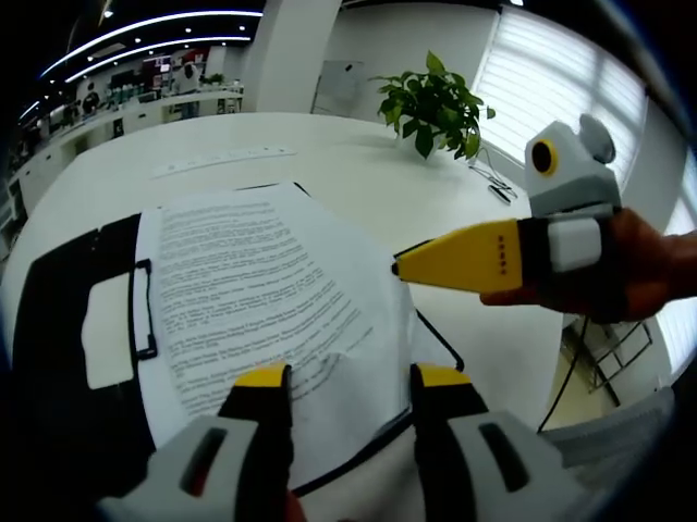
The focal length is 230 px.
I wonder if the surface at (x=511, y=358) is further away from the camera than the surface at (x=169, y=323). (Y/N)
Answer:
Y
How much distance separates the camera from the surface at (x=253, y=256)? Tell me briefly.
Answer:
About 18.9 cm from the camera.
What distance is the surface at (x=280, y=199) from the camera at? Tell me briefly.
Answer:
I'd estimate 26.9 cm.
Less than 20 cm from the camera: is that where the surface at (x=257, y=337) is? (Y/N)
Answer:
Y
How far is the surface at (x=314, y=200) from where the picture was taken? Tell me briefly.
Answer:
About 29.5 cm from the camera.
